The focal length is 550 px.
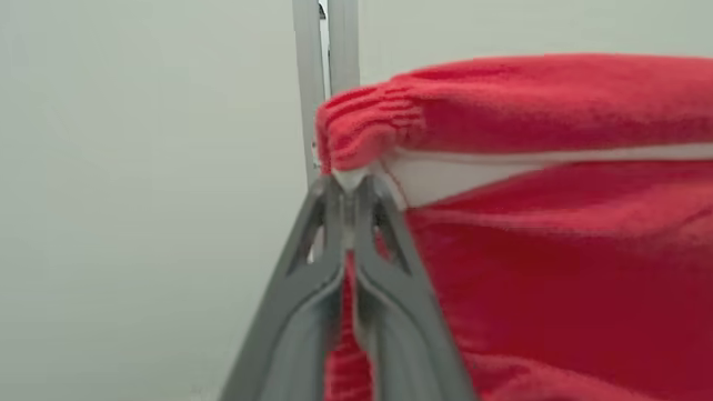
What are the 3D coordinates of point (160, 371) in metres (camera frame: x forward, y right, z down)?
(0.739, -0.267, 0.233)

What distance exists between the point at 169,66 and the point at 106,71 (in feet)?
0.237

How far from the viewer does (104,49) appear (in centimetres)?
59.8

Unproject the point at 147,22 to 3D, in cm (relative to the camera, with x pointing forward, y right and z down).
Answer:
(60.1, -24.2, -20.6)

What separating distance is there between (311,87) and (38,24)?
1.052 ft

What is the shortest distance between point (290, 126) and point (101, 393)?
44.3 centimetres

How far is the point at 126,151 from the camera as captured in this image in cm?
64.0

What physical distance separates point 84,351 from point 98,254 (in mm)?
138

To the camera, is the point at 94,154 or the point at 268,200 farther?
the point at 268,200

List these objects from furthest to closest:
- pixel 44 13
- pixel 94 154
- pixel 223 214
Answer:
pixel 223 214 > pixel 94 154 > pixel 44 13

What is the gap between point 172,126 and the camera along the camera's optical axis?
2.115ft

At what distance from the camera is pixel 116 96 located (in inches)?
24.30

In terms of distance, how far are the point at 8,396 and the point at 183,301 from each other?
259 mm

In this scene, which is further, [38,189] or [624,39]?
[624,39]

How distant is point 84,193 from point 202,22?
0.830 ft

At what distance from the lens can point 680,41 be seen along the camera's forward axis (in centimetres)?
78.6

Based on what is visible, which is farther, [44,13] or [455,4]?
[455,4]

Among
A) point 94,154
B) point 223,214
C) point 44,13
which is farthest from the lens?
point 223,214

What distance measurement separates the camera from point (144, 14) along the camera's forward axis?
598mm

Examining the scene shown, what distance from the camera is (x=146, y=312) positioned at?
0.709 m

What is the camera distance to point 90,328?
69.6 centimetres

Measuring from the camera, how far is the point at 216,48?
24.78 inches

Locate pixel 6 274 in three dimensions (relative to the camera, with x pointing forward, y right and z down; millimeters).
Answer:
(648, -432, 92)
